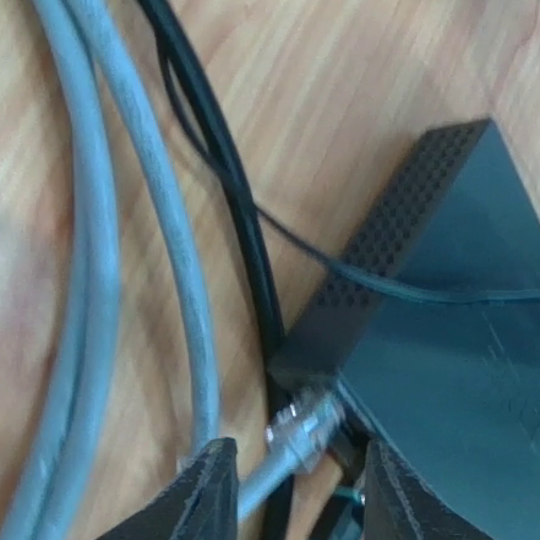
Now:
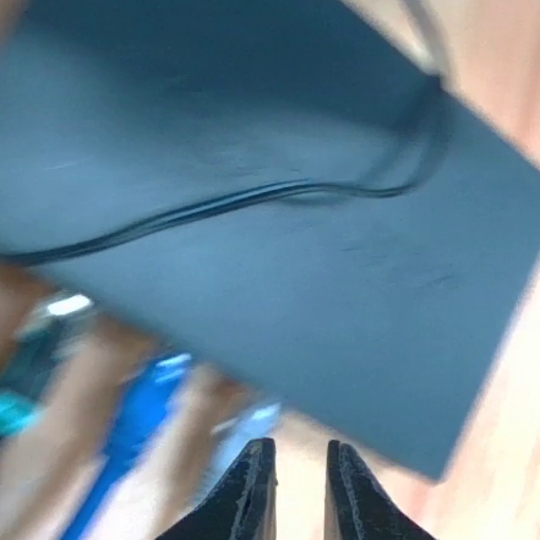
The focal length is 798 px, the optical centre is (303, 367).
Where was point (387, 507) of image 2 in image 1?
on the gripper
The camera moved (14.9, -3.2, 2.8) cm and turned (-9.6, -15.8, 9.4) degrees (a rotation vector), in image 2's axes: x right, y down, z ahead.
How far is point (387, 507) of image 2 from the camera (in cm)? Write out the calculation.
Match in image 1: it moves with the camera, so can't triangulate
Depth ≈ 11.0 cm
